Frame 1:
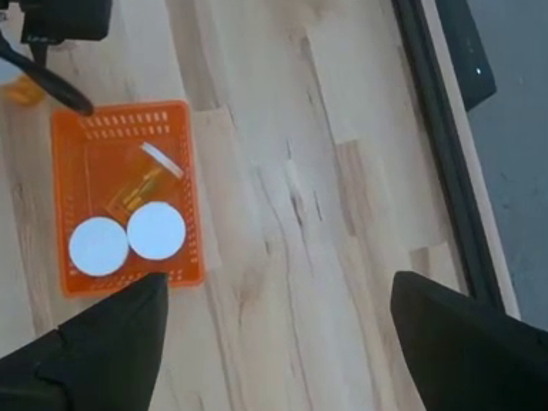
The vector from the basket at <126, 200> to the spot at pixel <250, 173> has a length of 11.8 centimetres.
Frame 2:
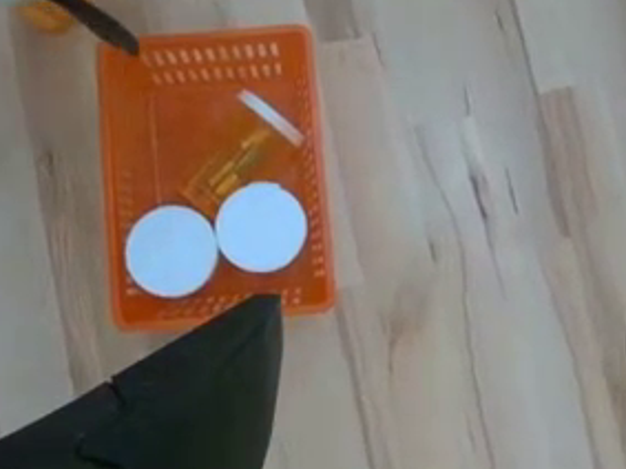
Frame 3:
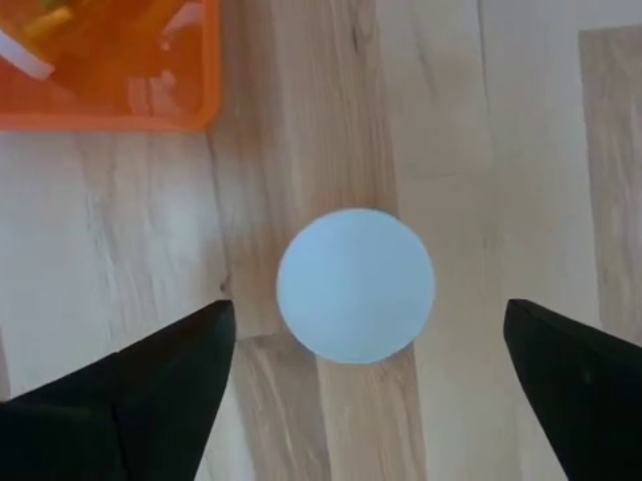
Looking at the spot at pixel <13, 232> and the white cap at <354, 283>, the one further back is the spot at pixel <13, 232>.
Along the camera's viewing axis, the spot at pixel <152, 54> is 17.9 centimetres out.
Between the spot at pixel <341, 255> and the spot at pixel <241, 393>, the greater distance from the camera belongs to the spot at pixel <241, 393>.
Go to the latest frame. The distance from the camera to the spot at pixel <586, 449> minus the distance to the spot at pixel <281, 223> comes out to -11.2 centimetres.
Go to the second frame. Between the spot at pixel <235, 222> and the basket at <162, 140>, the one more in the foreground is the spot at pixel <235, 222>.
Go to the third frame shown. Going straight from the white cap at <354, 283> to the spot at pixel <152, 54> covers 13.1 centimetres.
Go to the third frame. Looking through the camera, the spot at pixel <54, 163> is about 18.3 centimetres away.
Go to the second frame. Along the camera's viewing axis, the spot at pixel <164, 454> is 6.8 centimetres out.
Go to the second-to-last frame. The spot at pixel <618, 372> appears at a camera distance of 42.4 centimetres.
